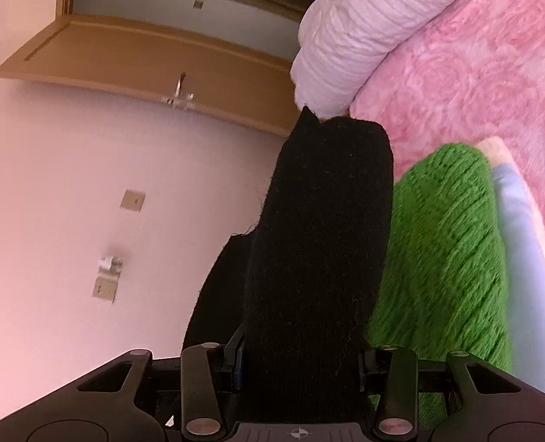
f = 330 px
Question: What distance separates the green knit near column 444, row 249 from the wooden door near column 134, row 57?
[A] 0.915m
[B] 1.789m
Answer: [B]

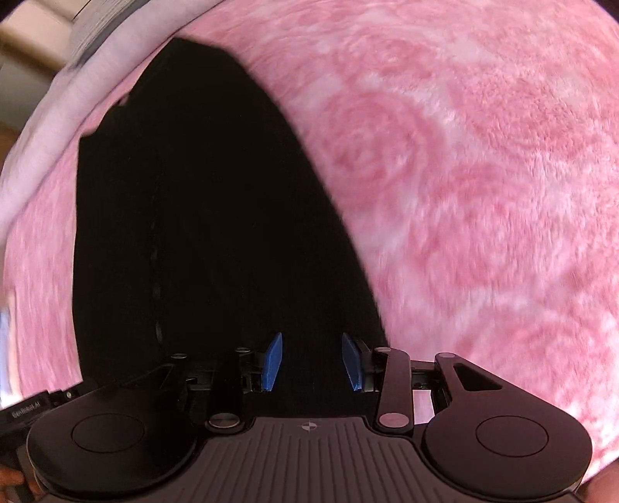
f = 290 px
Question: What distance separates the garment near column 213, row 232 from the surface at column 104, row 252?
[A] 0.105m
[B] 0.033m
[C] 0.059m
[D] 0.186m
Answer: [D]

